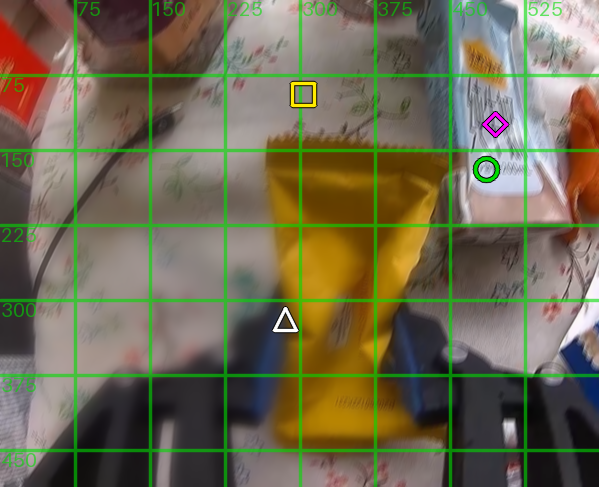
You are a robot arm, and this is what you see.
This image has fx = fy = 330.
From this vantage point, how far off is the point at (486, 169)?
0.097 m
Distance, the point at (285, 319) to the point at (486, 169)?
0.085 m
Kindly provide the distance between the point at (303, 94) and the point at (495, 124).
0.090 m
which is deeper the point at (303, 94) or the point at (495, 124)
the point at (303, 94)
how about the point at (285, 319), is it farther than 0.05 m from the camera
yep
